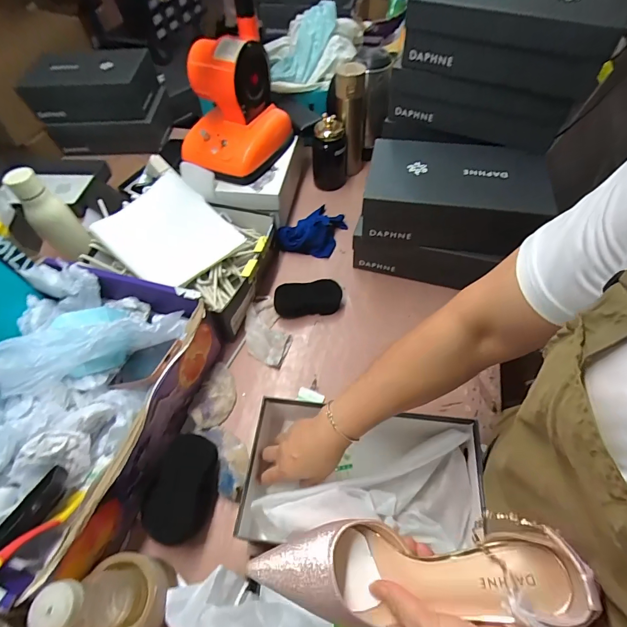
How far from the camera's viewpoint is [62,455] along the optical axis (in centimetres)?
46.9

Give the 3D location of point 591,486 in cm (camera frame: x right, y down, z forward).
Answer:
(17.1, 10.7, 22.9)

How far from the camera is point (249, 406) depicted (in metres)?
0.615

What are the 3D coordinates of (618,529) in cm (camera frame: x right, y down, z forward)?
(17.2, 12.2, 21.0)

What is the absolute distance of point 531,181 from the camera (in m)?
0.601

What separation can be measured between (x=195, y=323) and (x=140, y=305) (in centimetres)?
11.8

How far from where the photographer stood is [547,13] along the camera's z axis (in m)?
0.550

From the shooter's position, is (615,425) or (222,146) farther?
(222,146)

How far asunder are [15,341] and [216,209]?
1.318 ft

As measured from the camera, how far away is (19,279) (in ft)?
1.838

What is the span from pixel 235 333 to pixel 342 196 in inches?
17.83

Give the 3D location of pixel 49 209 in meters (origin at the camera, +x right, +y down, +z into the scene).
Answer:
(-0.461, -0.182, 0.645)

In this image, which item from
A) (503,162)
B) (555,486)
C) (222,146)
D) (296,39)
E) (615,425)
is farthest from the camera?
(296,39)

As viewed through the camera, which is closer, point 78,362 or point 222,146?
point 78,362

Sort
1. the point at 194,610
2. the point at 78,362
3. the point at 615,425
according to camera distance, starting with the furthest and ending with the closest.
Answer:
the point at 78,362 → the point at 194,610 → the point at 615,425

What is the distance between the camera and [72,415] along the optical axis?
0.535 meters

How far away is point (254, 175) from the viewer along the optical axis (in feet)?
2.478

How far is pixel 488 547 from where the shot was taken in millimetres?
300

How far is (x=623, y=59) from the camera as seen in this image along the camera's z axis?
719 millimetres

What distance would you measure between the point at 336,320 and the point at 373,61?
586 millimetres

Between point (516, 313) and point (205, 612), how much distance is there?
0.415m

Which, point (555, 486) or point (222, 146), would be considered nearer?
point (555, 486)

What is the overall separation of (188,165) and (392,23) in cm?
77.1
